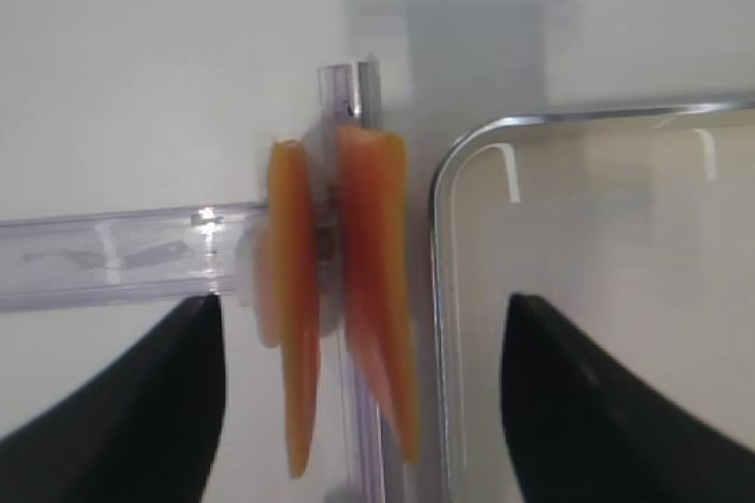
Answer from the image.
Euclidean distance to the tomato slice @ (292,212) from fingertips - 5.9 cm.
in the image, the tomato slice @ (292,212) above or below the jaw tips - Above.
